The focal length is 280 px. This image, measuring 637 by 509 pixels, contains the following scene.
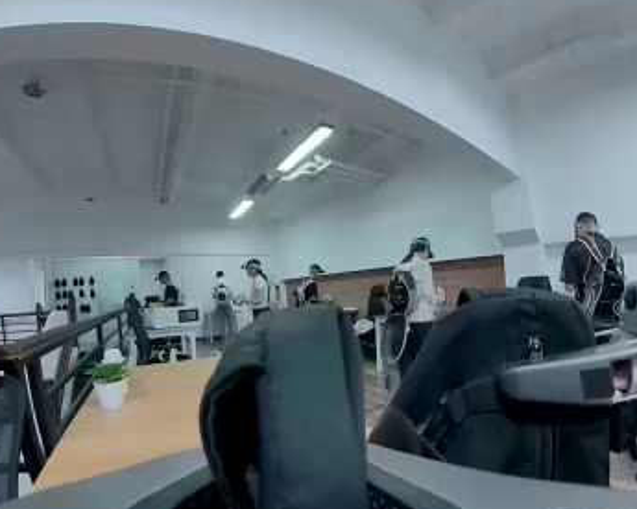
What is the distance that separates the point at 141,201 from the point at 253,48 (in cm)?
566.9

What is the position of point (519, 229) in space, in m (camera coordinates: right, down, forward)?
(2.046, -0.308, 2.558)

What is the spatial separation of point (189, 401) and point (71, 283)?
6.266m

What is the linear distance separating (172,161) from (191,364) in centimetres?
387.5

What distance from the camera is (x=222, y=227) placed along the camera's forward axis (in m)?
6.197

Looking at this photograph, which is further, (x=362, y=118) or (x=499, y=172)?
(x=362, y=118)

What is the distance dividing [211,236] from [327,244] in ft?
8.726

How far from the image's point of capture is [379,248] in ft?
14.823

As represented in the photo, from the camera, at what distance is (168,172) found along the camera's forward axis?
4822mm

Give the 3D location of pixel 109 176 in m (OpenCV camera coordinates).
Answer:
(-3.967, -1.656, 4.552)

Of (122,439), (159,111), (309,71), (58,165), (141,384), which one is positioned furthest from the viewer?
(58,165)

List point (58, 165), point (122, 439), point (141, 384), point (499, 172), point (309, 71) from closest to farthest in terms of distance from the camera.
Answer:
point (122, 439), point (141, 384), point (309, 71), point (499, 172), point (58, 165)

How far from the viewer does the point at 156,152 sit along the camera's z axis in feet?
13.746

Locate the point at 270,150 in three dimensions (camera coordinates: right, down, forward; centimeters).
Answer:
(-77.0, -174.2, 450.5)

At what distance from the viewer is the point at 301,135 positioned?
406.8 cm

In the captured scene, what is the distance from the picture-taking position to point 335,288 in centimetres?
546.0

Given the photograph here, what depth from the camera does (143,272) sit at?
5347 millimetres

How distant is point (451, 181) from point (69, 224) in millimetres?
6936

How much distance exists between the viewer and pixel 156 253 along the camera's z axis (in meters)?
5.486

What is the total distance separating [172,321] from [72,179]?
13.104 ft

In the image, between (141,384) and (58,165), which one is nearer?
(141,384)

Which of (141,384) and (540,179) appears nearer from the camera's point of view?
(141,384)

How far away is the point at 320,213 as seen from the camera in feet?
18.890
